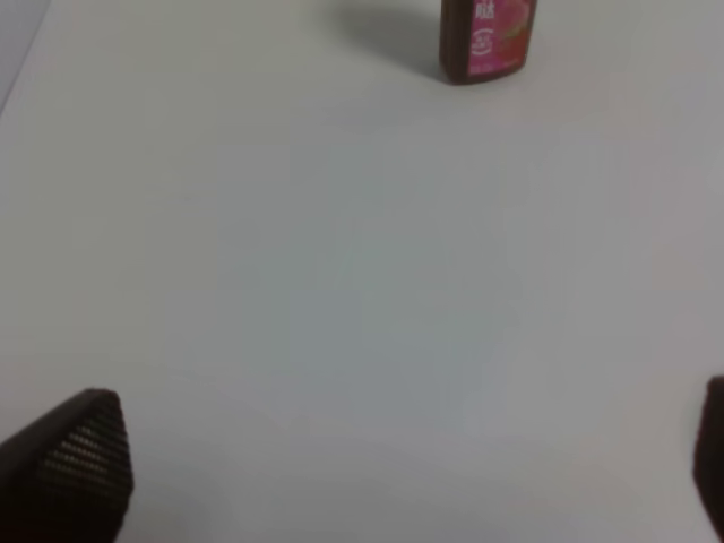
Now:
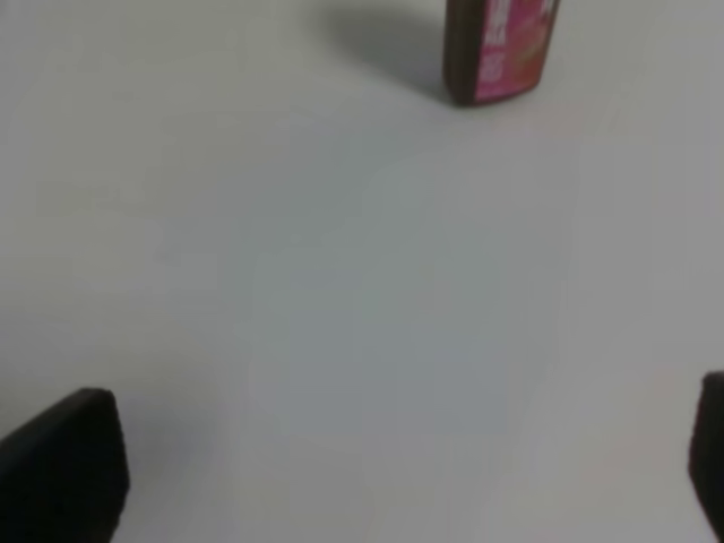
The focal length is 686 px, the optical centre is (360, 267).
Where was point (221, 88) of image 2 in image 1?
[247, 69]
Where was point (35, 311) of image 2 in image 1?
[80, 230]
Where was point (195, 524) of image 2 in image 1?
[218, 387]
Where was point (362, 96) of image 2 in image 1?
[370, 75]
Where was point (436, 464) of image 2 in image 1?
[431, 344]
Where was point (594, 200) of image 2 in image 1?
[572, 151]
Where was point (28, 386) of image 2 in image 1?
[73, 285]
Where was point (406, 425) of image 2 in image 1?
[405, 315]
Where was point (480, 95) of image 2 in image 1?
[472, 70]
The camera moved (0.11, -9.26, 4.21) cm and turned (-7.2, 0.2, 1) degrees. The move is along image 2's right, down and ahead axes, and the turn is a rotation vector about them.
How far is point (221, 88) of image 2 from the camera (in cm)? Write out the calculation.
Same point in image 1: (247, 69)
Lens distortion: small
Without the rotation = (247, 69) rotated by (7.2, -0.2, -1) degrees = (235, -26)
Disparity in y = -26 − 88 = -114 px
Pixels from centre = -26 − 267 = -293 px
Depth = (focal length × move down − pixels from centre × move ahead) ÷ disparity = (686 × (-9.26) − (-293) × 4.21) ÷ (-114) = (-6352.36 − (-1233.53)) ÷ (-114) = -5118.83 ÷ (-114) = 44.9 cm
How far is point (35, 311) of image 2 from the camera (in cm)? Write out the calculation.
Same point in image 1: (80, 230)
Lens distortion: small
Without the rotation = (80, 230) rotated by (7.2, -0.2, -1) degrees = (72, 147)
Disparity in y = 147 − 311 = -164 px
Pixels from centre = 147 − 267 = -120 px
Depth = (focal length × move down − pixels from centre × move ahead) ÷ disparity = (686 × (-9.26) − (-120) × 4.21) ÷ (-164) = (-6352.36 − (-505.2)) ÷ (-164) = -5847.16 ÷ (-164) = 35.7 cm
